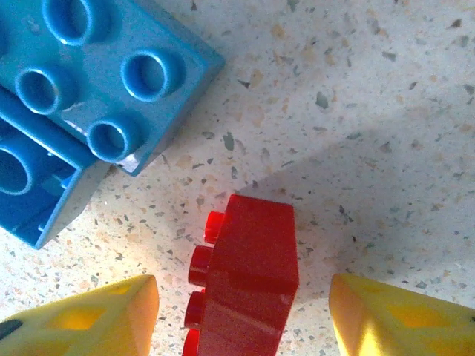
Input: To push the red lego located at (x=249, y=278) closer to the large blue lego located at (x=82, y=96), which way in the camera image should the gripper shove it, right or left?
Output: left
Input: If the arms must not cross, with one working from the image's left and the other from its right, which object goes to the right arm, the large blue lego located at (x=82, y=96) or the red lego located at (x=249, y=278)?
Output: the red lego
